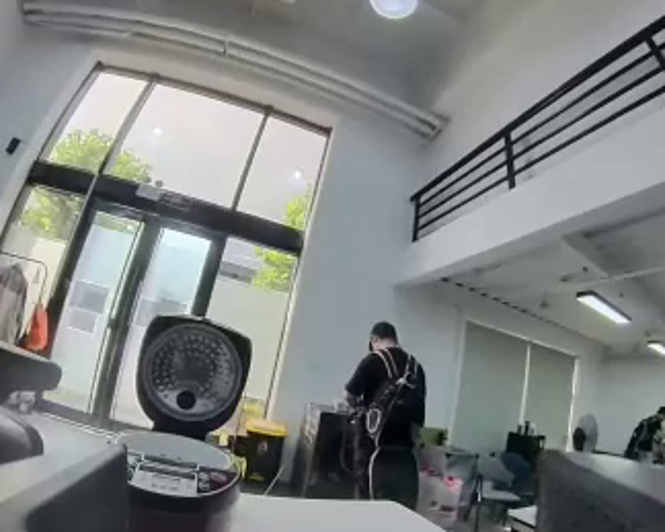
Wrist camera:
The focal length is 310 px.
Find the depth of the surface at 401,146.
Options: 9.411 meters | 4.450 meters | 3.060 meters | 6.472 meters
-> 4.450 meters
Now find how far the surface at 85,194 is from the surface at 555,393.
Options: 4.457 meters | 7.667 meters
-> 7.667 meters
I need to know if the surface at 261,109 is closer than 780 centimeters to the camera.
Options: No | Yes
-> Yes
